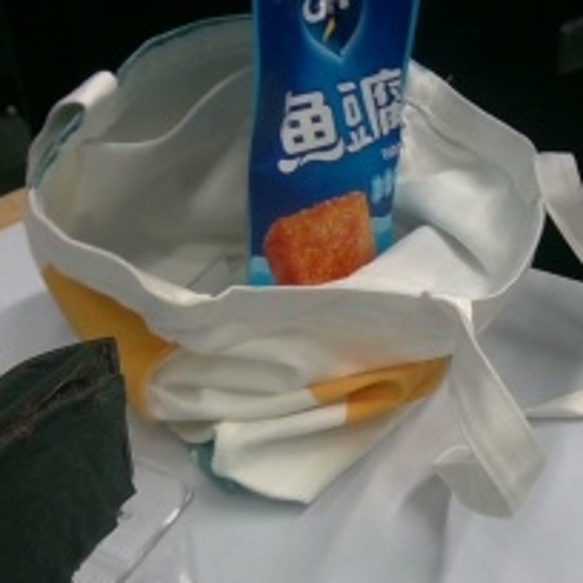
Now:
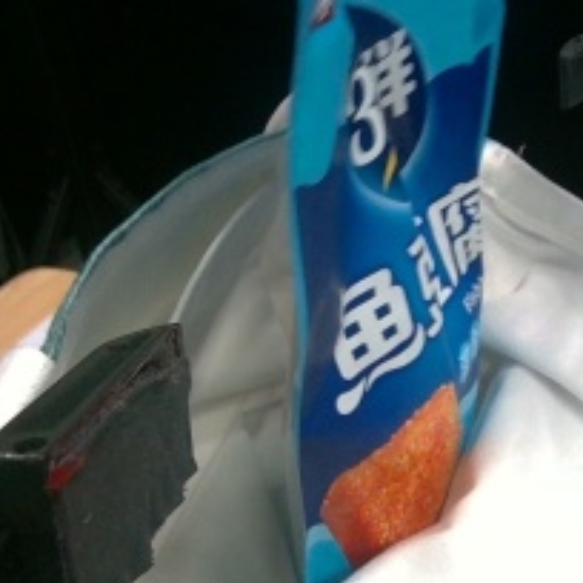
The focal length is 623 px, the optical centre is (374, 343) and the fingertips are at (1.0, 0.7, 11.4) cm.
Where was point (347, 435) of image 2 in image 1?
[284, 189]
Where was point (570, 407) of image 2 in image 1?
[462, 256]
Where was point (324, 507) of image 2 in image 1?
[265, 242]
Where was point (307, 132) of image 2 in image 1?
out of view
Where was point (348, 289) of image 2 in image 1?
[293, 97]
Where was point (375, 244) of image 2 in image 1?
[315, 75]
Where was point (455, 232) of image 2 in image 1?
[380, 104]
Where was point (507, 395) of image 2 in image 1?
[413, 236]
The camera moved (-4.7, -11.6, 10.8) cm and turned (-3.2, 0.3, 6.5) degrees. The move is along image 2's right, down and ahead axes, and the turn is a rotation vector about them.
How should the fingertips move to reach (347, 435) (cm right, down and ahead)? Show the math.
Match in image 1: (284, 189)
Lens distortion: small
Corrected for the turn = (284, 189) rotated by (3.2, -0.3, -6.5) degrees = (260, 163)
Disparity in y = 163 - 435 = -272 px
Pixels from centre = 163 - 343 = -180 px
Depth = (focal length * move down - pixels from centre * move ahead) / disparity = (623 * (-11.6) - (-180) * 10.8) / (-272) = (-7226.8 - (-1944)) / (-272) = -5282.8 / (-272) = 19.4 cm
Right of the camera = (x - centre x) * depth / focal length = (347 - 374) * 19.4 / 623 = -0.8 cm
Down from the camera = (y - centre y) * depth / focal length = (435 - 343) * 19.4 / 623 = 2.9 cm
From the fingertips = (right, down, depth) - fingertips = (-0.8, 2.9, 19.4) - (1.0, 0.7, 11.4) = (-1.8, 2.2, 8.0) cm
Would closing now pinch that exact spot? no
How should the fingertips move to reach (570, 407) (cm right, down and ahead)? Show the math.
Match in image 1: (462, 256)
Lens distortion: small
Corrected for the turn = (462, 256) rotated by (3.2, -0.3, -6.5) degrees = (447, 211)
Disparity in y = 211 - 407 = -196 px
Pixels from centre = 211 - 343 = -132 px
Depth = (focal length * move down - pixels from centre * move ahead) / disparity = (623 * (-11.6) - (-132) * 10.8) / (-196) = (-7226.8 - (-1425.6)) / (-196) = -5801.2 / (-196) = 29.6 cm
Right of the camera = (x - centre x) * depth / focal length = (570 - 374) * 29.6 / 623 = 9.3 cm
Down from the camera = (y - centre y) * depth / focal length = (407 - 343) * 29.6 / 623 = 3.0 cm
From the fingertips = (right, down, depth) - fingertips = (9.3, 3.0, 29.6) - (1.0, 0.7, 11.4) = (8.3, 2.3, 18.2) cm
Would closing now pinch that exact spot? no
